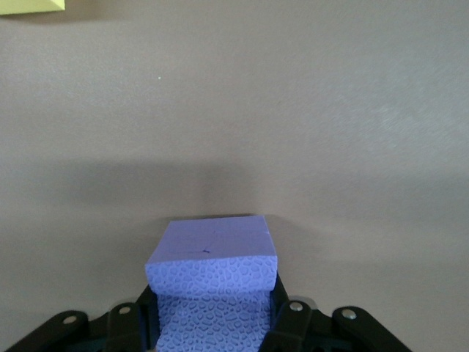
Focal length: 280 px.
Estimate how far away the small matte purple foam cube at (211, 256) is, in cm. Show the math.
True size: about 5.7 cm
Edges: (148, 261), (275, 253)
Size in pixels = sqrt((275 - 148)^2 + (261 - 253)^2) = 127 px
Distance = focal length * true size / size in pixels = 280 * 5.7 / 127 = 12.6 cm
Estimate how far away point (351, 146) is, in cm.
18.5
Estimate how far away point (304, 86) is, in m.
0.184
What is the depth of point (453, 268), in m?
0.187
